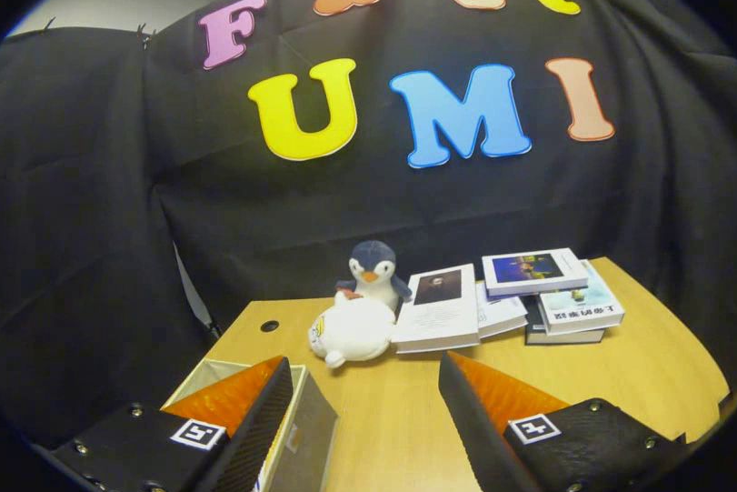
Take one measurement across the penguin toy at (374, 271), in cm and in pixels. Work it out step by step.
Real span ≈ 14.5 cm
Endpoints: (349, 261), (406, 285)
Span in pixels = sqrt((406 - 349)^2 + (285 - 261)^2) = 62 px
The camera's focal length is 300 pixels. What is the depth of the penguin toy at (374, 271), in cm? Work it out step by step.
Distance = focal length * real span / span in pixels = 300 * 14.5 / 62 = 70.2 cm
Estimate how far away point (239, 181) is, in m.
0.868
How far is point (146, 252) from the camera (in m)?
0.824
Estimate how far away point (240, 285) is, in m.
1.016
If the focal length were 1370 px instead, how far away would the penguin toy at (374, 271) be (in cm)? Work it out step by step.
Distance = focal length * real span / span in pixels = 1370 * 14.5 / 62 = 320.4 cm
